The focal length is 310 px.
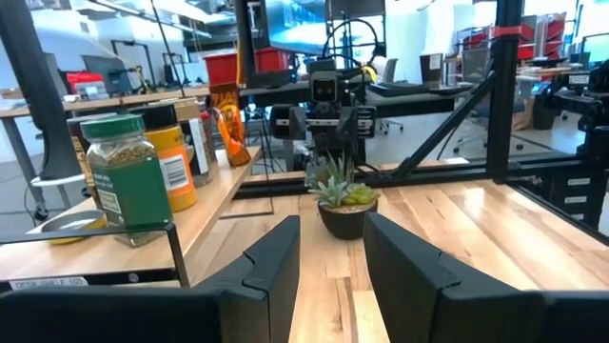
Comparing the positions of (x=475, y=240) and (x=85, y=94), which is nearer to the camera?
(x=475, y=240)

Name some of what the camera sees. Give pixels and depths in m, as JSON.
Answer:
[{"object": "orange jar", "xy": [170, 164], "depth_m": 0.313}]

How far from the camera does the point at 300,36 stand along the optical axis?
141.6cm

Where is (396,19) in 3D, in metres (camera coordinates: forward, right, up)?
(3.789, 1.104, 1.919)

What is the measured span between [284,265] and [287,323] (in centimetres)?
1.9

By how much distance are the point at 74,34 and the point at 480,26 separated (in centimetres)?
515.2

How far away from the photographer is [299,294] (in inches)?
15.82

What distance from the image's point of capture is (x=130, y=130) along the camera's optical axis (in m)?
0.246

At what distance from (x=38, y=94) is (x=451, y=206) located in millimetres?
1924

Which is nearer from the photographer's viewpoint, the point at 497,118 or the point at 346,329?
the point at 346,329

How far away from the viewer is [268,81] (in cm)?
103.4

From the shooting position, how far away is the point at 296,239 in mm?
86

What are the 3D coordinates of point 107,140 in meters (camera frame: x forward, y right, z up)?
(0.238, -0.156, 0.027)

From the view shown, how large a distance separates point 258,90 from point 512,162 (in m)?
0.768

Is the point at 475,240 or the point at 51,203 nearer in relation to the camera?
the point at 475,240

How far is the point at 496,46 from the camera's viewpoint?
1.819 feet

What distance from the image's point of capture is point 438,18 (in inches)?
147.70

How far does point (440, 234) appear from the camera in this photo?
505 mm
